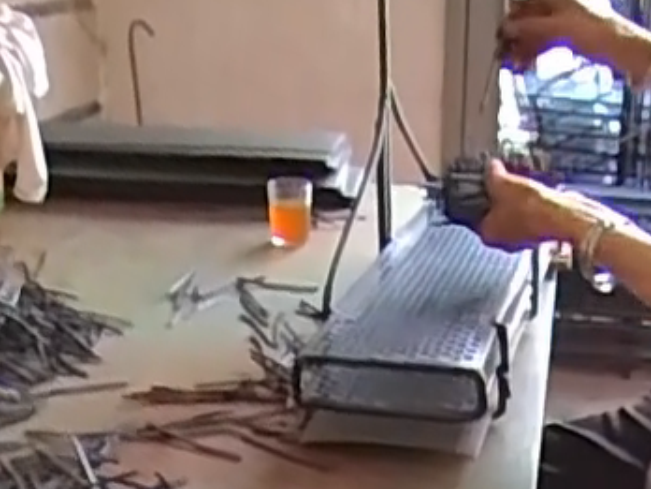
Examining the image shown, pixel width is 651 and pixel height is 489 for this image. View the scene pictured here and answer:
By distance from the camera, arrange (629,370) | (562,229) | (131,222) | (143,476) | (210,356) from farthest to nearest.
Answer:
(629,370), (131,222), (210,356), (562,229), (143,476)

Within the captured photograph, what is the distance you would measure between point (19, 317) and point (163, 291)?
0.225 m

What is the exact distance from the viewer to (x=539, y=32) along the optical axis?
126.1cm

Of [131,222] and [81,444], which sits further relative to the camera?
[131,222]

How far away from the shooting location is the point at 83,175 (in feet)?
5.216

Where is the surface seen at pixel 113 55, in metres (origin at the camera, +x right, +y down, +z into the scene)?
(-0.464, -0.412, 2.396)

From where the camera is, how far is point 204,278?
1360 millimetres

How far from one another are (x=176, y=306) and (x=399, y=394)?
0.433m

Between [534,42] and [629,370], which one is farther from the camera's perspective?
[629,370]

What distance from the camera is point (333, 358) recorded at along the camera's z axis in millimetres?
852

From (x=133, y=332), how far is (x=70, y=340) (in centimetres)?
7.3

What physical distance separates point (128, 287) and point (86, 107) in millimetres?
1498

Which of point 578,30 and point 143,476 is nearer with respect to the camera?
point 143,476

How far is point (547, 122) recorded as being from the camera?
9.238ft

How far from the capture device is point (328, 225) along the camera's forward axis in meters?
1.448

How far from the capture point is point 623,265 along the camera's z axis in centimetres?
87.4

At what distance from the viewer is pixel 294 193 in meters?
1.369

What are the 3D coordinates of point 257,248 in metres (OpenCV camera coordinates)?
(-0.089, 0.005, 1.432)

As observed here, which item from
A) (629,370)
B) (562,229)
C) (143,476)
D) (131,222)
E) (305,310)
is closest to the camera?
(143,476)

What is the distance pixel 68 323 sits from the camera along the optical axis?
1.147 meters

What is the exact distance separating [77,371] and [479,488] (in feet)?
1.394

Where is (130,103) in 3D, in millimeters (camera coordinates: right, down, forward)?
(-440, -316, 2471)

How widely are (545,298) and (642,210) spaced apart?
1.456m
